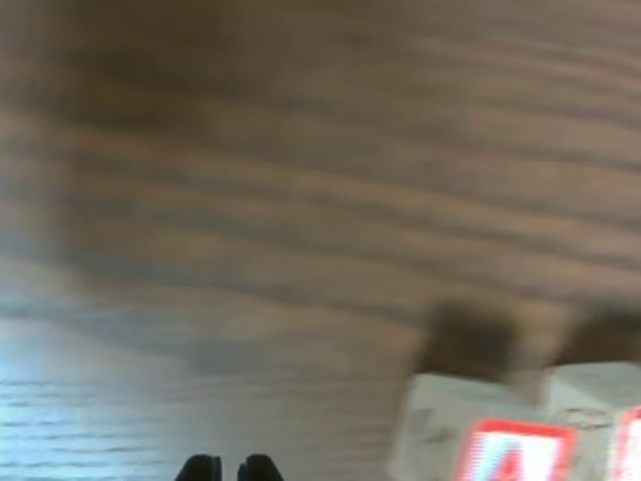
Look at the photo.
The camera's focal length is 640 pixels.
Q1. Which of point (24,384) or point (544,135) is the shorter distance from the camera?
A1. point (24,384)

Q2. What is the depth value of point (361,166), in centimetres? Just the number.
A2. 17

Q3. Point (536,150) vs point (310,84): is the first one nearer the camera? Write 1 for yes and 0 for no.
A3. 0

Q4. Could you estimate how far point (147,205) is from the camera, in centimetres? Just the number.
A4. 15

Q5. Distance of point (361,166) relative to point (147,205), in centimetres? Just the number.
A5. 6

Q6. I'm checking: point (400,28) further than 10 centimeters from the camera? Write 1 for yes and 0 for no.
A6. 1

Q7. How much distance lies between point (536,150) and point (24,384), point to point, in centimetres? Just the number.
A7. 15

